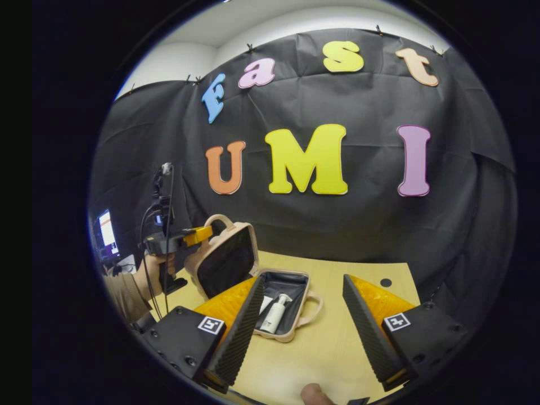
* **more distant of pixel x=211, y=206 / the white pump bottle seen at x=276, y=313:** pixel x=211, y=206
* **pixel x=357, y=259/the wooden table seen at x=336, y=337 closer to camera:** the wooden table seen at x=336, y=337
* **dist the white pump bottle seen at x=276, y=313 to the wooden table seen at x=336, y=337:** 21.8 cm
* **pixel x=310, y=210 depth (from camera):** 79.6 cm
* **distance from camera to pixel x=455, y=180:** 46.1 cm
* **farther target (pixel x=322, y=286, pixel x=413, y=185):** pixel x=322, y=286
